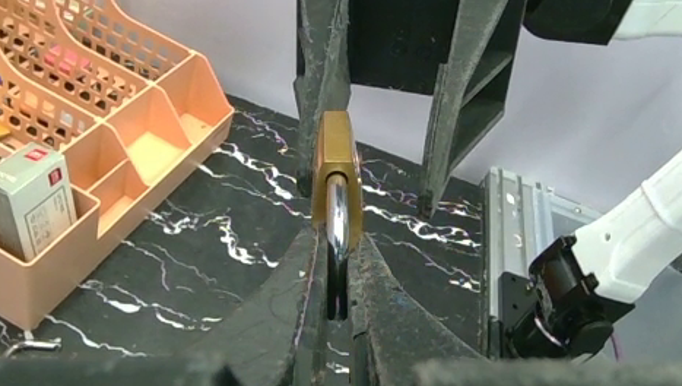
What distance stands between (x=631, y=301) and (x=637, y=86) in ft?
1.068

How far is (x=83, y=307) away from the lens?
21.65 inches

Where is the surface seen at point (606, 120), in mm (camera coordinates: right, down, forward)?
(341, -93, 801)

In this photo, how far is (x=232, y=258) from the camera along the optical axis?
0.637 metres

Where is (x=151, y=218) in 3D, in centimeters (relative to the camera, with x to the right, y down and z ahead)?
(-19.1, 2.5, 63.9)

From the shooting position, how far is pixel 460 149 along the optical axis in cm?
22.3

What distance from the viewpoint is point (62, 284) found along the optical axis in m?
0.529

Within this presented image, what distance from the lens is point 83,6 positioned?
0.718m

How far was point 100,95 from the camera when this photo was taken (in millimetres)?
690

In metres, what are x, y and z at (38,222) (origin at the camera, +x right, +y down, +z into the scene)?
(-0.231, 0.023, 0.485)

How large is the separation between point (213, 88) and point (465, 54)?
0.557m

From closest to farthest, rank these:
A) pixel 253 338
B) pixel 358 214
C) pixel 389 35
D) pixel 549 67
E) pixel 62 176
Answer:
pixel 253 338 → pixel 358 214 → pixel 389 35 → pixel 62 176 → pixel 549 67

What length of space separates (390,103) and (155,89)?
1.020 feet

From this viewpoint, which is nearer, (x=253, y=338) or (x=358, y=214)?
(x=253, y=338)

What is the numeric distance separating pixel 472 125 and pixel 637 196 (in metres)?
0.355

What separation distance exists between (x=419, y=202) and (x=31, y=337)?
0.436 m

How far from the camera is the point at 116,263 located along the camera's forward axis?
1.933ft

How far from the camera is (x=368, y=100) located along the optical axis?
0.820 metres

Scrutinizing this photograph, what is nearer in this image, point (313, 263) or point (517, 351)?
point (313, 263)

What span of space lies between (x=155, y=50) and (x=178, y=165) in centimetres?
15.6

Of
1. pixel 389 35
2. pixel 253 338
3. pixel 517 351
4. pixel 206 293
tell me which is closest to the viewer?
pixel 253 338

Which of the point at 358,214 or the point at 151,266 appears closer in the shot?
the point at 358,214

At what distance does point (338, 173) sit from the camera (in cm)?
15.1
